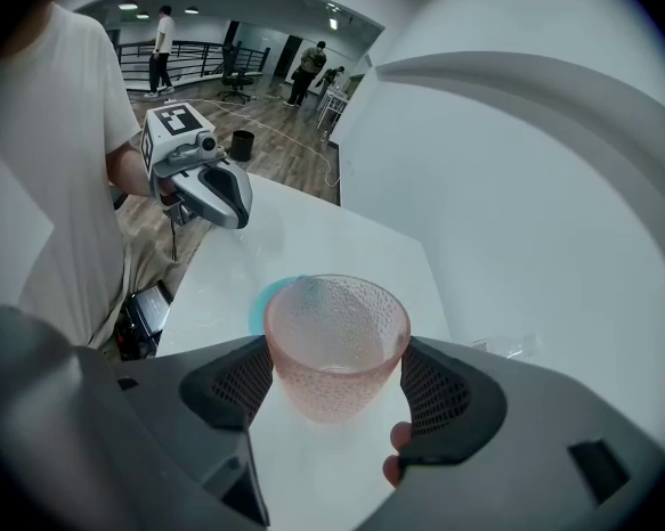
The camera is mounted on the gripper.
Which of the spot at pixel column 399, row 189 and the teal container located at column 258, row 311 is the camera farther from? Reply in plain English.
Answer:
I think the spot at pixel column 399, row 189.
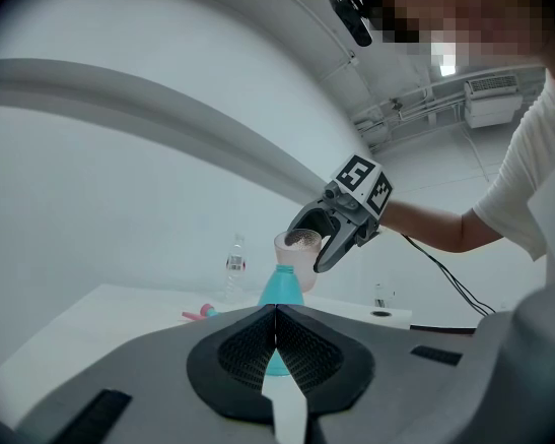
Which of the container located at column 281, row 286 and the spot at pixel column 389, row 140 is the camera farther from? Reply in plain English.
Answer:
I think the spot at pixel column 389, row 140.
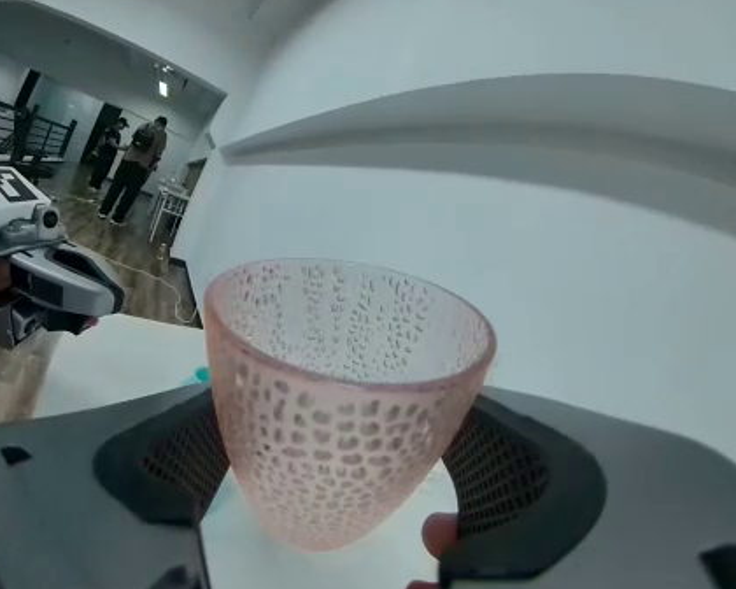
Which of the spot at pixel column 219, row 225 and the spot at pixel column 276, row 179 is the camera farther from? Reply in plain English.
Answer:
I think the spot at pixel column 219, row 225.
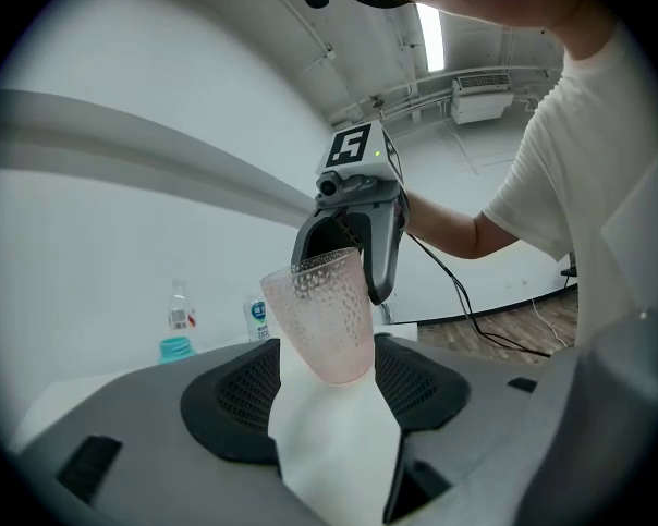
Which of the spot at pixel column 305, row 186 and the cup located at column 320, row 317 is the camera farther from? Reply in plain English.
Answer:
I think the spot at pixel column 305, row 186.
